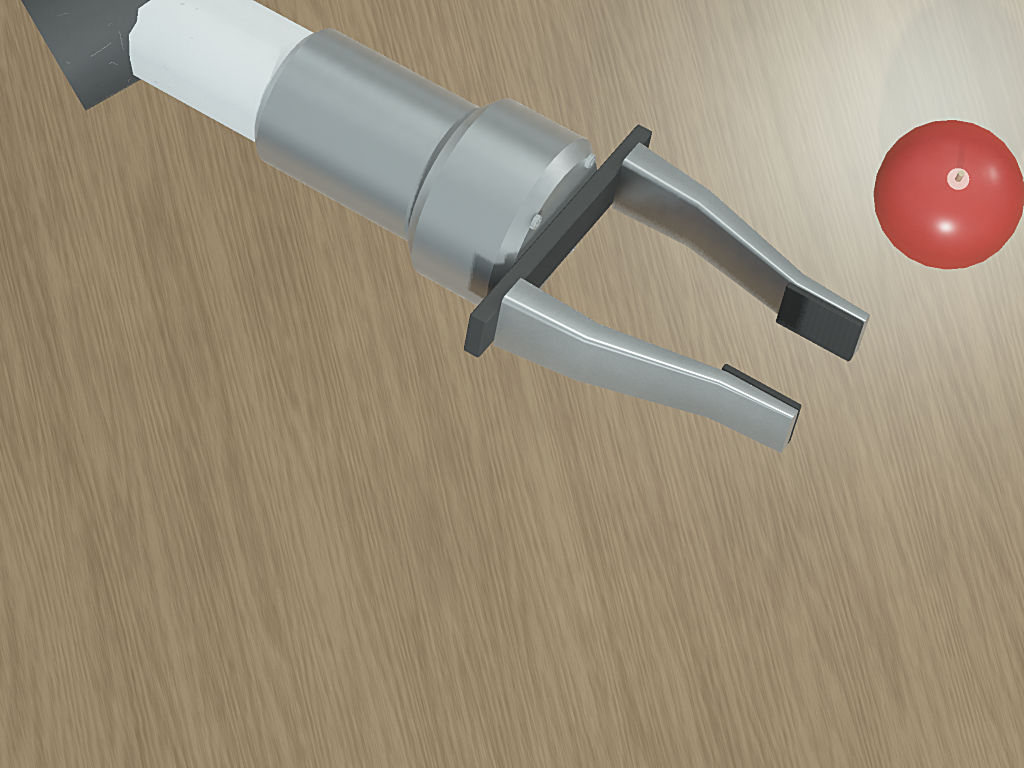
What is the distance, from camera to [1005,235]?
1230 mm

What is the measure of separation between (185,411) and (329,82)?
0.31 meters

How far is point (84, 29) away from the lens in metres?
1.00

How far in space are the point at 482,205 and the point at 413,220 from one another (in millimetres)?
27

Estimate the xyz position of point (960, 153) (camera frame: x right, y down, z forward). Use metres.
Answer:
(0.179, -0.092, 1.219)

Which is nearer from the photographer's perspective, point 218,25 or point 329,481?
point 218,25

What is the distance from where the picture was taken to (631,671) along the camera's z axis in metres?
1.24

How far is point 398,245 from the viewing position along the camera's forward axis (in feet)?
4.17

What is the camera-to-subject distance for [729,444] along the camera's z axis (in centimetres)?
125.7

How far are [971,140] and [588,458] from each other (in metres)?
0.20

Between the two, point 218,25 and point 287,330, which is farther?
point 287,330

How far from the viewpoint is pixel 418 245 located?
38.42 inches

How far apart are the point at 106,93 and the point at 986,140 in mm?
385

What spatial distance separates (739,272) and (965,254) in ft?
0.85

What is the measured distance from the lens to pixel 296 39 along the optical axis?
3.280ft

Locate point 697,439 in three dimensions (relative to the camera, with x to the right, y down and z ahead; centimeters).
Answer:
(7.7, 2.3, 125.7)

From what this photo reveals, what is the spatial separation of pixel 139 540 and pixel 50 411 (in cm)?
6.6

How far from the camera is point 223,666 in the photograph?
124.4cm

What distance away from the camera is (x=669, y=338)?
4.147ft

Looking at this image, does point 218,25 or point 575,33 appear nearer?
point 218,25

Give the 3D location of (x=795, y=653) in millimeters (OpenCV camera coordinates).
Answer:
(116, 110, 1243)
